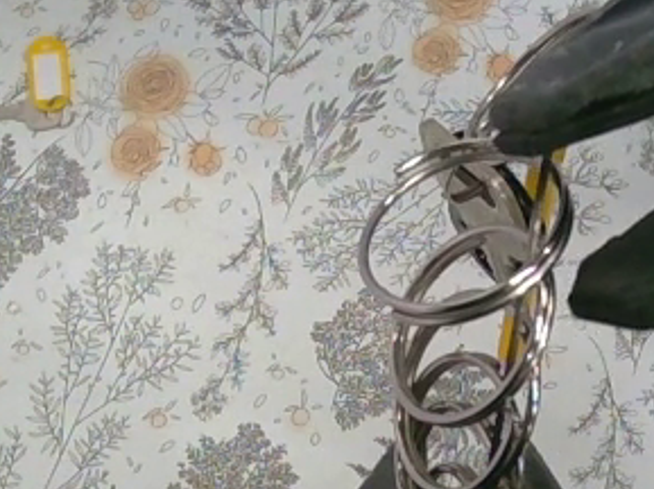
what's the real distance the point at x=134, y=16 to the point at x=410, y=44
16.1 centimeters
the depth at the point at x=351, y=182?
49.1 centimeters
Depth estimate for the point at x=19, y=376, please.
47.9 centimeters
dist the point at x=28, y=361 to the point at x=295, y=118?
19.1 centimeters
